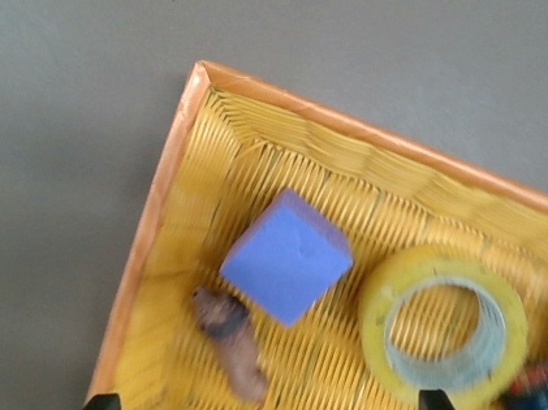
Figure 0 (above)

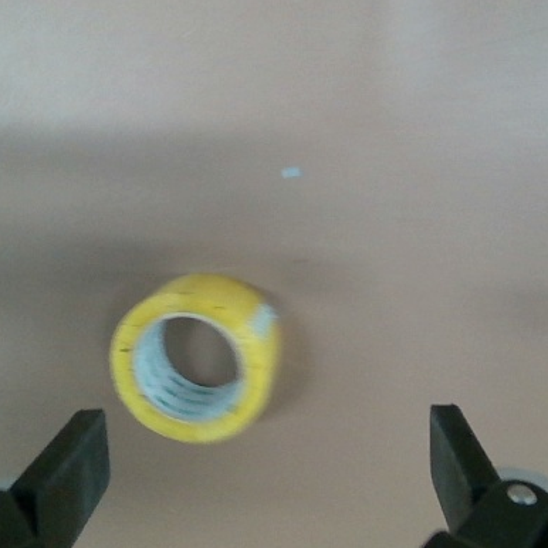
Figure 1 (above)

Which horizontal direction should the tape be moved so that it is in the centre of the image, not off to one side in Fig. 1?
right
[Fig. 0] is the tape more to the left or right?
right
